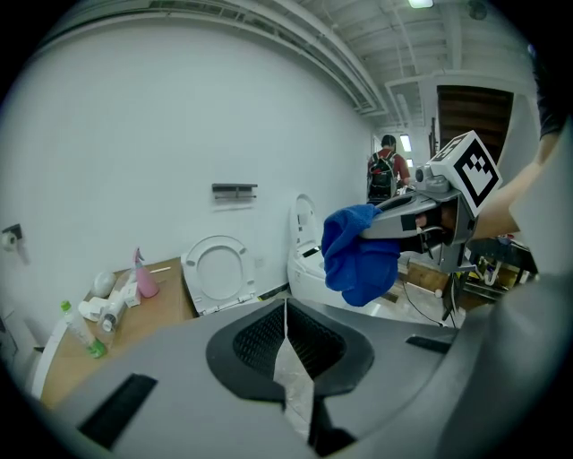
(1) What's nearer the camera in this picture, the point at (310,323) or the cloth near (355,259)? Reply in plain English.
Solution: Should be the point at (310,323).
(2) Can you measure the point at (163,226) to the cloth near (355,259)? Reply in plain English.
Solution: I'd say 97.6 centimetres.
(3) depth check: the point at (392,216) beyond the point at (163,226)? True or false?
Solution: false
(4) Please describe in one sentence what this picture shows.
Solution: The picture is a wide-angle view from a gripper-mounted camera of a white-walled space containing toilet fixtures, a wooden surface with several bottles, a second gripper-like device holding a blue cloth, and a person wearing a backpack in the background.
(5) If I'm looking through this camera, how far away is the point at (193,191)? Reply in plain English.
Solution: Maybe 74.4 centimetres.
